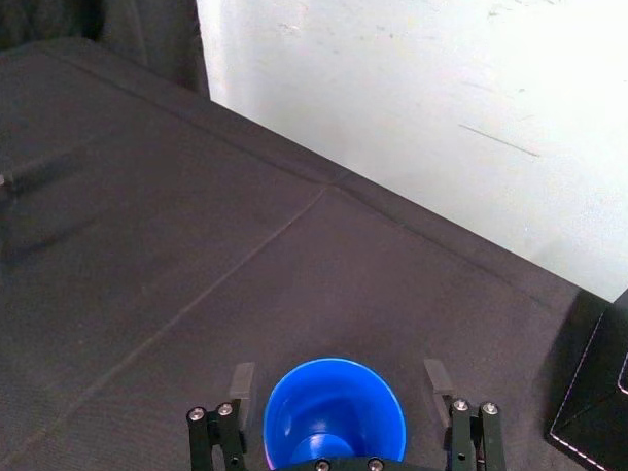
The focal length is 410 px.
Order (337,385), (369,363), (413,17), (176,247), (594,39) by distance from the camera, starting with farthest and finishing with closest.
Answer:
(413,17) > (594,39) > (176,247) > (369,363) > (337,385)

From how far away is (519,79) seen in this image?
1.768ft

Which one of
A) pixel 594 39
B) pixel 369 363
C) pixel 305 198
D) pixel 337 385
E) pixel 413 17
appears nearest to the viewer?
pixel 337 385

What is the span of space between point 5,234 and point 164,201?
14.5 cm

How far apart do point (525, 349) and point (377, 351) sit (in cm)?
11.6

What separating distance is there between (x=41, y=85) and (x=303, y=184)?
428 millimetres

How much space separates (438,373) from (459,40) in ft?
1.760

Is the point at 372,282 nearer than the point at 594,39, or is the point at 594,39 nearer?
the point at 372,282

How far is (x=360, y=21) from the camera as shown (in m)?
0.645

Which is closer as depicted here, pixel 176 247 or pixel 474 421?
pixel 474 421

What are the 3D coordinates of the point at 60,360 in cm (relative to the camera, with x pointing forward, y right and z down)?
(29.2, -18.6, 9.1)

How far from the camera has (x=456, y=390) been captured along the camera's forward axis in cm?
28.8

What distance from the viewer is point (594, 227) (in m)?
0.575

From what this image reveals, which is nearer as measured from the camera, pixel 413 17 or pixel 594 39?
pixel 594 39

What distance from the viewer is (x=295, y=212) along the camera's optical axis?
410mm

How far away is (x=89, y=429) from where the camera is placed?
0.852 feet

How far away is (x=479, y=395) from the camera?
0.937 feet

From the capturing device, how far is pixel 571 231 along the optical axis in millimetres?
599

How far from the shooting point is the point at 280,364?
0.297 m

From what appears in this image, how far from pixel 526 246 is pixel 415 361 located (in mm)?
456

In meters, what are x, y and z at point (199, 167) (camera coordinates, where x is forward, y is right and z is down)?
(0.456, -0.129, -0.076)

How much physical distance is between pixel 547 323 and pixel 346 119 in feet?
1.796

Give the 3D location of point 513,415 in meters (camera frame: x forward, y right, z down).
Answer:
(0.277, 0.138, 0.125)
